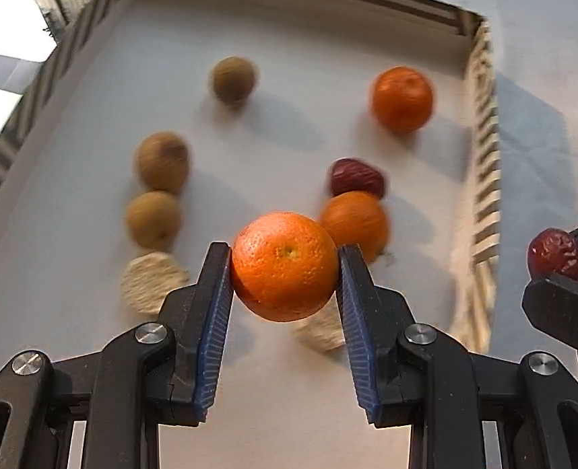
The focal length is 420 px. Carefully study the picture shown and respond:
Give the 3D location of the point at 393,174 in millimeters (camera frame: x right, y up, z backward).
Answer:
(53, 29, -203)

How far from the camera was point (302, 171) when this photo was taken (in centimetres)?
20.1

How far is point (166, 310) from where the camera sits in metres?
0.094

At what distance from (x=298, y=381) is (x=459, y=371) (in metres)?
0.108

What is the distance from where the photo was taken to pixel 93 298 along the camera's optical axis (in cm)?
17.4

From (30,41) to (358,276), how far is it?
1.569 metres

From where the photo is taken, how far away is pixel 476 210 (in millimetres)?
180

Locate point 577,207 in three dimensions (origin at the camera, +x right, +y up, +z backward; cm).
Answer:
(17.3, 0.8, -20.6)

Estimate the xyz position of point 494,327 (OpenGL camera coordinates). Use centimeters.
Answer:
(9.9, -4.9, -18.3)

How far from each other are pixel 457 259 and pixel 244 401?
0.116 metres

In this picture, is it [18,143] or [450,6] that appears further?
[450,6]

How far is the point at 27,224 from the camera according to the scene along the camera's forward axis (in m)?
0.179

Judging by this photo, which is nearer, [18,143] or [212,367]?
[212,367]

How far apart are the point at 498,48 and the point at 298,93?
0.500ft

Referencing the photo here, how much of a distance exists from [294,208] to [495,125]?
105 millimetres

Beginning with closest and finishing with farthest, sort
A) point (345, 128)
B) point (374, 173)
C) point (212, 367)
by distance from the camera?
point (212, 367), point (374, 173), point (345, 128)

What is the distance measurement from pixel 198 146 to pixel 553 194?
20.2 cm

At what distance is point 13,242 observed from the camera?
176 mm

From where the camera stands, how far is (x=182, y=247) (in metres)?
0.185

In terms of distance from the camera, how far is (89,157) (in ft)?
0.635

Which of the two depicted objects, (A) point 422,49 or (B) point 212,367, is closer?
(B) point 212,367

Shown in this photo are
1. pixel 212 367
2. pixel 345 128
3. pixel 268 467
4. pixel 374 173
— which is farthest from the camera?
pixel 345 128

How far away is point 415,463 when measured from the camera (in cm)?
6.1
